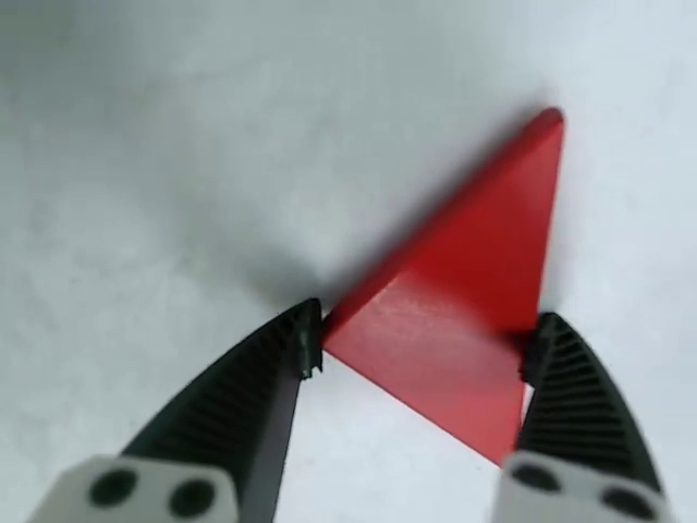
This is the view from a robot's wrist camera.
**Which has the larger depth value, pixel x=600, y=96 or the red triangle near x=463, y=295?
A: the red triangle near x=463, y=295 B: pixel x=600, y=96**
A

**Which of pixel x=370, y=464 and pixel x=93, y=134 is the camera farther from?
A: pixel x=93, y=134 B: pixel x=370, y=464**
B

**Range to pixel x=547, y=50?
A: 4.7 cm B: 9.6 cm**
B

